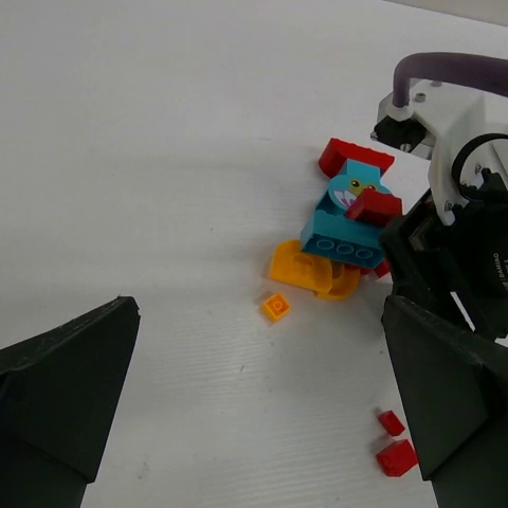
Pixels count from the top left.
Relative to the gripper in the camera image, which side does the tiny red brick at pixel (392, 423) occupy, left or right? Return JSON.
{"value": "right"}
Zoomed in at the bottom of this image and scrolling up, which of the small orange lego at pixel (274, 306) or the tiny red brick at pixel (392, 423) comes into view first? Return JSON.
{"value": "the tiny red brick"}
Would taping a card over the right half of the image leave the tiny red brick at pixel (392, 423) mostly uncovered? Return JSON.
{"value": "no"}
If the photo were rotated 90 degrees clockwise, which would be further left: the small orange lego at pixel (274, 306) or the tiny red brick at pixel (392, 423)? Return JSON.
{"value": "the tiny red brick"}
